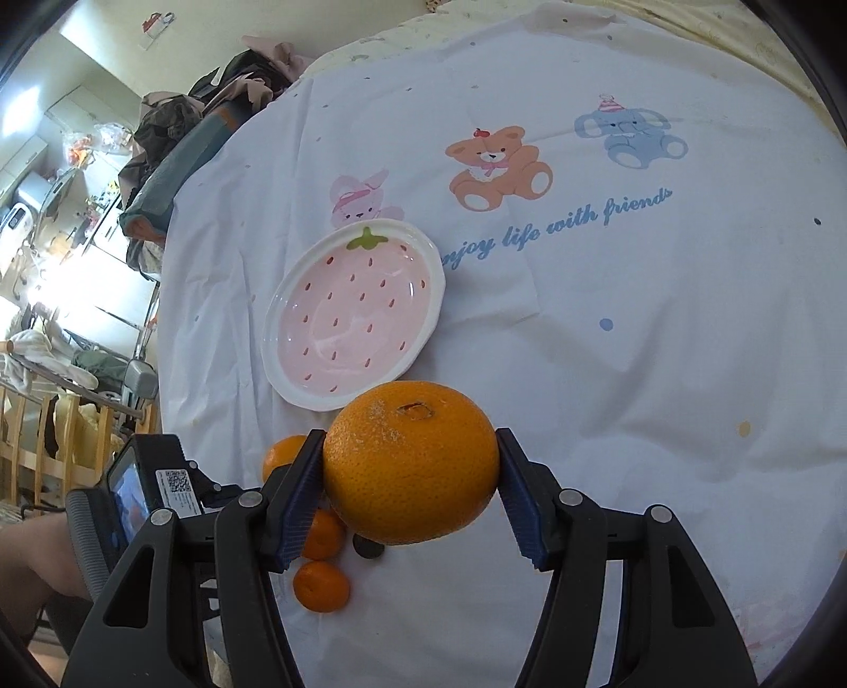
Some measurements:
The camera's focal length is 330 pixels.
Photographed from the same distance, which would take up fewer pixels in the image, the pink strawberry-patterned plate @ <351, 316> or the big orange @ <410, 452>? Answer in JSON.
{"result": "the big orange"}
Could a hand that only just wraps around the pink strawberry-patterned plate @ <351, 316> manage to wrap around the big orange @ <410, 452>? Answer in JSON.
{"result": "yes"}
